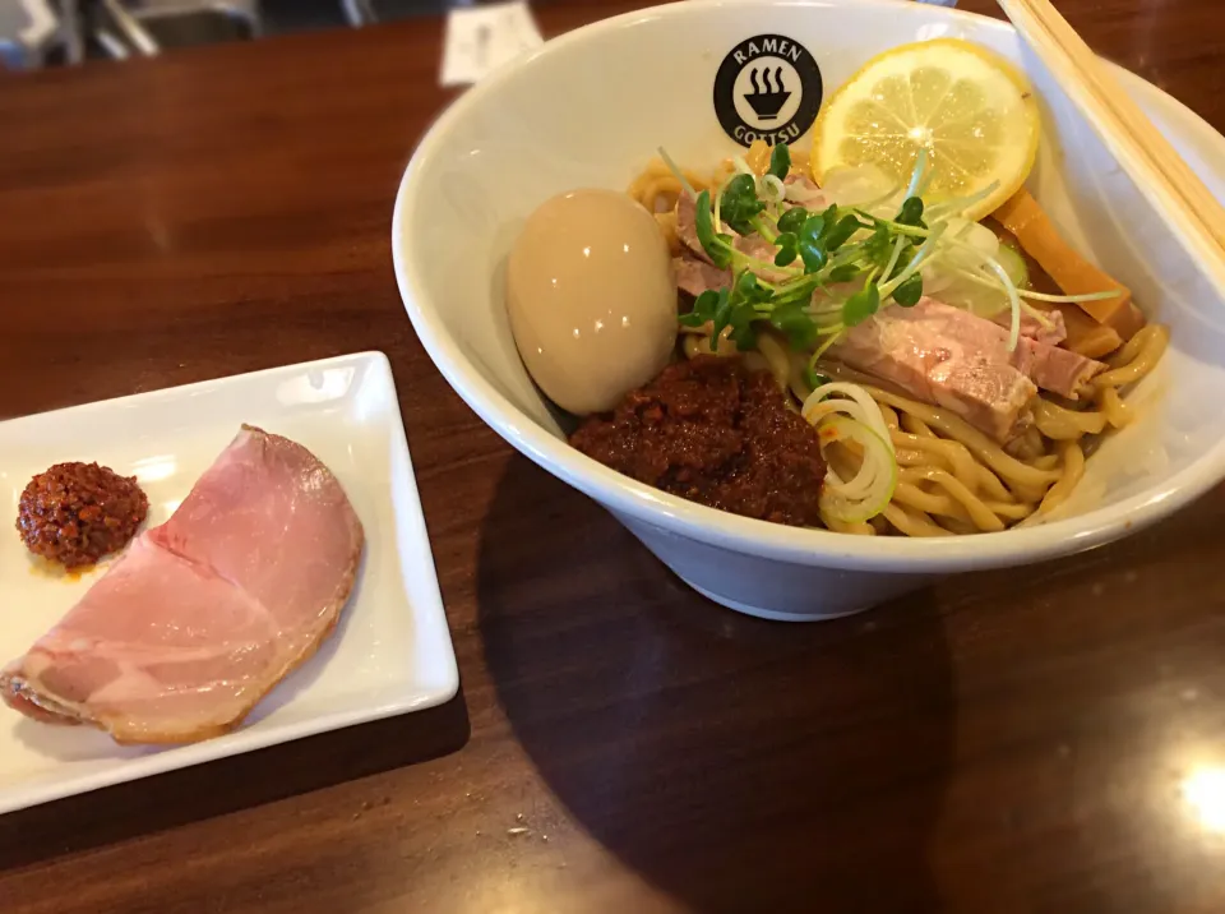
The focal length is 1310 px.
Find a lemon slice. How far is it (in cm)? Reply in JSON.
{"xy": [935, 120], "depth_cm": 33.3}
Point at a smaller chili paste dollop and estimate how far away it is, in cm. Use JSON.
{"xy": [79, 513], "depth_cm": 35.3}
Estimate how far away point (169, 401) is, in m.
0.381
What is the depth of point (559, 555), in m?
0.341
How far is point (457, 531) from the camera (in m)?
0.350
